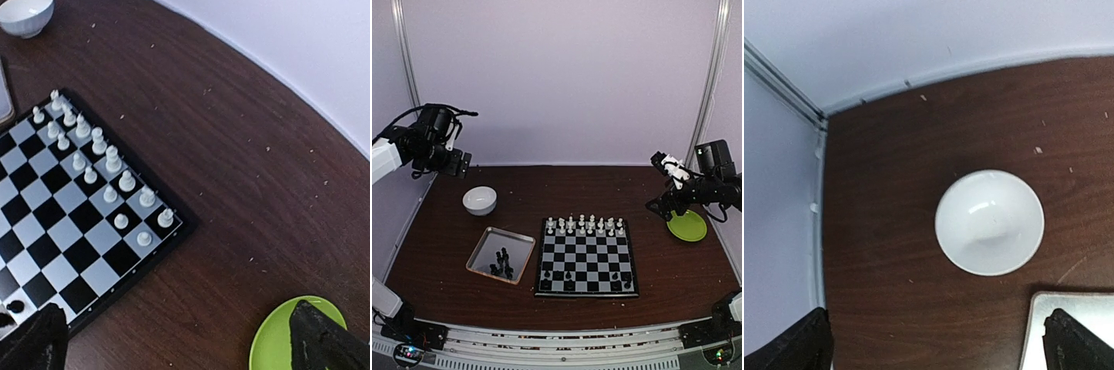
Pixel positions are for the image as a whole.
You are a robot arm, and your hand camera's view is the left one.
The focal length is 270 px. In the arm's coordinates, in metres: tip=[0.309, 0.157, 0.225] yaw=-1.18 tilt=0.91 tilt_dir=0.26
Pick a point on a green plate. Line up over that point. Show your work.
Green plate: at (275, 343)
Where the gripper would land: (147, 313)
Gap right in the image: about 0.154 m
Gap up in the image: about -0.048 m
Image right, in the arm's axes = (cos(yaw), sin(yaw)) = (cos(-1.18), sin(-1.18)) = (0.381, -0.925)
Image up, in the arm's axes = (-sin(yaw), cos(yaw)) = (0.925, 0.381)
Move = gap right * image right + gap up * image up = 0.154 * (0.381, -0.925) + (-0.048) * (0.925, 0.381) = (0.014, -0.161) m
New position = tip + move = (0.309, 0.157) + (0.014, -0.161) = (0.323, -0.004) m
Length of the move = sqrt(0.014^2 + (-0.161)^2) = 0.162 m
Lined up to begin with (within 0.02 m)? 0.162 >= 0.02, so no
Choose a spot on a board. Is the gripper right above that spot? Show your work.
Board: at (51, 213)
Where the gripper would land: (147, 313)
Gap right in the image: about -0.117 m
Gap up in the image: about 0.104 m
Image right, in the arm's axes = (cos(yaw), sin(yaw)) = (cos(-1.18), sin(-1.18)) = (0.381, -0.925)
Image up, in the arm's axes = (-sin(yaw), cos(yaw)) = (0.925, 0.381)
Move = gap right * image right + gap up * image up = -0.117 * (0.381, -0.925) + 0.104 * (0.925, 0.381) = (0.052, 0.148) m
New position = tip + move = (0.309, 0.157) + (0.052, 0.148) = (0.361, 0.305) m
Length of the move = sqrt(0.052^2 + 0.148^2) = 0.157 m
Lined up (within 0.02 m)? 0.157 >= 0.02, so no
